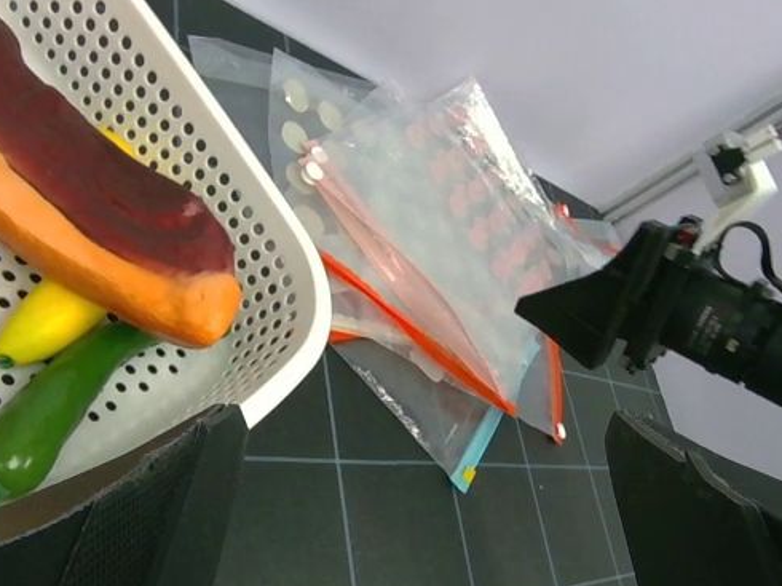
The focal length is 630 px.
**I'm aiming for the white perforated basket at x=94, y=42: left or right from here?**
I'm going with left.

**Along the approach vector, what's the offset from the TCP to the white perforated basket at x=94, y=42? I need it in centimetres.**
The white perforated basket at x=94, y=42: 27.8 centimetres.

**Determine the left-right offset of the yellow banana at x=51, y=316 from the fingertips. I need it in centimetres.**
It comes to 17.9 centimetres to the left.

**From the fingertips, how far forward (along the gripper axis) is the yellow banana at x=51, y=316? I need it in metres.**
Close to 0.119 metres.

